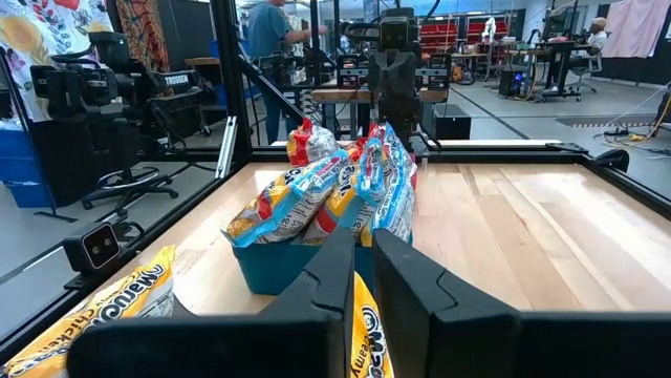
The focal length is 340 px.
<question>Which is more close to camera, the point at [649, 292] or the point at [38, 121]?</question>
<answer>the point at [649, 292]</answer>
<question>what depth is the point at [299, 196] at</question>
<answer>32.2 cm</answer>
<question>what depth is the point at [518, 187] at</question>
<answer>59.6 cm</answer>
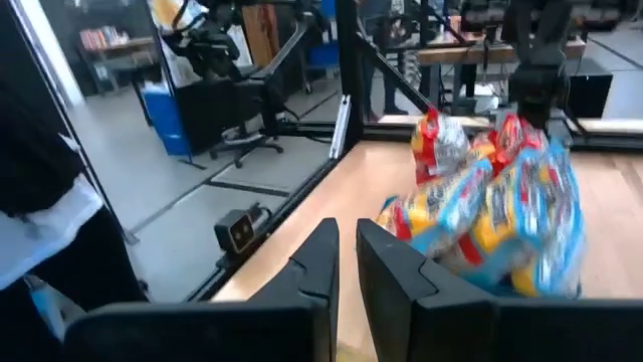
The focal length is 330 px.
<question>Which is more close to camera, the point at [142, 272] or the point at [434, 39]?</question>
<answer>the point at [142, 272]</answer>
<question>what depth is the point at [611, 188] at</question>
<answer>48.8 cm</answer>
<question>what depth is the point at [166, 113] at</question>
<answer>310.0 cm</answer>
